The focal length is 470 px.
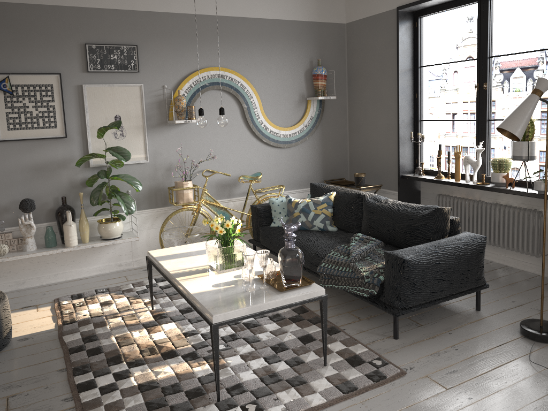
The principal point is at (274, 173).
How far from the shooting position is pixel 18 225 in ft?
14.0

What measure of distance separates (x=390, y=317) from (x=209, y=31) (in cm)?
343

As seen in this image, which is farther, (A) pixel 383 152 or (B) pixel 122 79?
(A) pixel 383 152

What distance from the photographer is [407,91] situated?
5.25 metres

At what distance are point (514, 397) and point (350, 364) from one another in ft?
2.93

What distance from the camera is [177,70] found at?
16.4ft

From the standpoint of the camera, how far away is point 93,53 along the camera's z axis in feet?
15.0

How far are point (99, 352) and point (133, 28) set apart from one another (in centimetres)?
311

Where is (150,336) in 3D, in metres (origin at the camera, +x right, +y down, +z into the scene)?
(-0.88, 1.16, 3.35)

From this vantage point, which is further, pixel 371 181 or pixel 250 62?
pixel 371 181

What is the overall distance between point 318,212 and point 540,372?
2236 millimetres

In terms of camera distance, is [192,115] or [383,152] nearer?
[192,115]

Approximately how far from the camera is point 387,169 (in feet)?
18.2

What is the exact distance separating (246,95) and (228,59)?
44 centimetres

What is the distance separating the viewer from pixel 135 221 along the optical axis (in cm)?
494

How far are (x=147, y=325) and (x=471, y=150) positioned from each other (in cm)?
4215

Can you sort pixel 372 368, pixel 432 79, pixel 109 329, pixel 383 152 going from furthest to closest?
pixel 432 79 > pixel 383 152 > pixel 109 329 > pixel 372 368

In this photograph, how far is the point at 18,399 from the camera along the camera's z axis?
2685 millimetres

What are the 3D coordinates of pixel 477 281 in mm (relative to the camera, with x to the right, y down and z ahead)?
(1475, 789, 3439)

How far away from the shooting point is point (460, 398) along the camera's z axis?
2.53 meters

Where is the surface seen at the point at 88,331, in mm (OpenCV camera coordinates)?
(-1353, 1155, 3454)

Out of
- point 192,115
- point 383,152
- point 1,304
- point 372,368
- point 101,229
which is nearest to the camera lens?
point 372,368

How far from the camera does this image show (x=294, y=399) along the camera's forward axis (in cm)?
255
